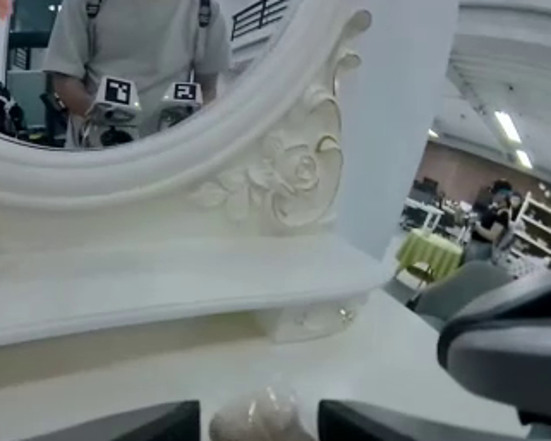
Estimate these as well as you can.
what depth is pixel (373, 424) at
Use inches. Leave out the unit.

2.4

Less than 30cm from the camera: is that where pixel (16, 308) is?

Yes

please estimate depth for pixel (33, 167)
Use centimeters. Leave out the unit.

17.5

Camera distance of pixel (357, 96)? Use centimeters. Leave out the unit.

37.5

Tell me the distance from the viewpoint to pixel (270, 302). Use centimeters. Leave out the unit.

23.4

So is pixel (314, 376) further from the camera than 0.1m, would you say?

Yes

